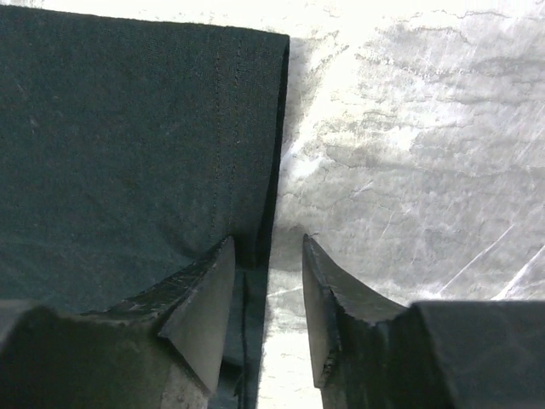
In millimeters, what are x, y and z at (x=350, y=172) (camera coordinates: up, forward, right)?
(12, 136, 29)

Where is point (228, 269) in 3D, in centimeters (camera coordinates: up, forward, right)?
(-2.6, 13.2, -2.0)

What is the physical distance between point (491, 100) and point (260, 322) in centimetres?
13.9

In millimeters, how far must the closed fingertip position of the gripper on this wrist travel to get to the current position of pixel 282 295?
31

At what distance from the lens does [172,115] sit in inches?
5.16

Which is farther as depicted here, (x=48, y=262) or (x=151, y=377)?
(x=48, y=262)

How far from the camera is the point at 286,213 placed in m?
0.145

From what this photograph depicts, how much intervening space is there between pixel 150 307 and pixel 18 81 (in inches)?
4.58

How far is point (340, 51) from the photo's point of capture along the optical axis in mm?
119

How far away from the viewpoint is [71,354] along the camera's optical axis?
0.041 metres

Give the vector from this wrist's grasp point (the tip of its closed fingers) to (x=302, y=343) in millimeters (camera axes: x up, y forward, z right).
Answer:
(-55, 25, 18)

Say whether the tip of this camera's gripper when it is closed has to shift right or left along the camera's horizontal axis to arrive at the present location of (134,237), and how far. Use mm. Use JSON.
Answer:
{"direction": "left", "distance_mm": 62}

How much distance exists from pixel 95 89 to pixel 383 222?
5.05 inches

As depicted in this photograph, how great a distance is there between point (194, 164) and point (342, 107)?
6.3cm

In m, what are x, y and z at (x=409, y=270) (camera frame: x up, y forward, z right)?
(-0.031, 0.152, 0.059)

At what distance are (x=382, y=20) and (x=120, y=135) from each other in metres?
0.109

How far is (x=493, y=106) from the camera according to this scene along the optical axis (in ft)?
0.398

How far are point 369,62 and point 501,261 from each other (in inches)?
4.08

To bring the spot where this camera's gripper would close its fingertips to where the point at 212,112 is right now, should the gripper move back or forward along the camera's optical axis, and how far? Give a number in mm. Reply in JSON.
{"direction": "back", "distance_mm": 20}

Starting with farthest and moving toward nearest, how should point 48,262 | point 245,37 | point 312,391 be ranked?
point 312,391 → point 48,262 → point 245,37

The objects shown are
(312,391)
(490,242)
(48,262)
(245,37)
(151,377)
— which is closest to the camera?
(151,377)

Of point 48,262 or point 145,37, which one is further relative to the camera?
point 48,262

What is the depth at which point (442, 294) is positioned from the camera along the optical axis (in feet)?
0.509

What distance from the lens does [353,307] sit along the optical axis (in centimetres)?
7.4

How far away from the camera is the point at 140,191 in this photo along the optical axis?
0.145m

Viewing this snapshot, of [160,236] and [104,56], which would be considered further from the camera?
[160,236]

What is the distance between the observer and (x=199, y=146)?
0.443 feet
